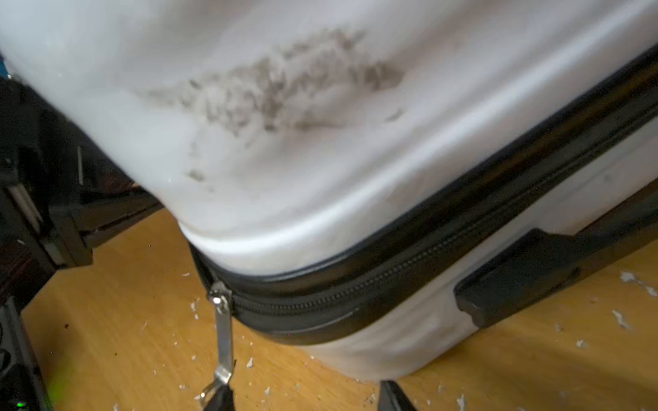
What distance separates the spot at [517, 323] from the camera?
=> 0.193 m
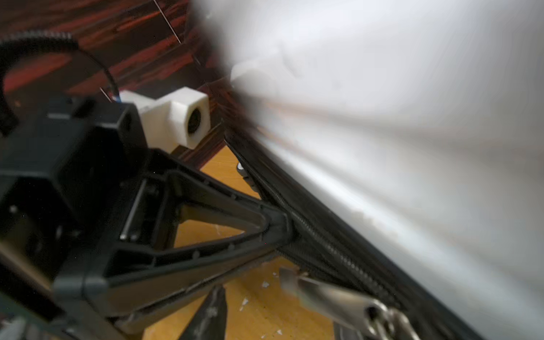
What distance separates the spot at [119, 53] from the camera?
=> 0.558 m
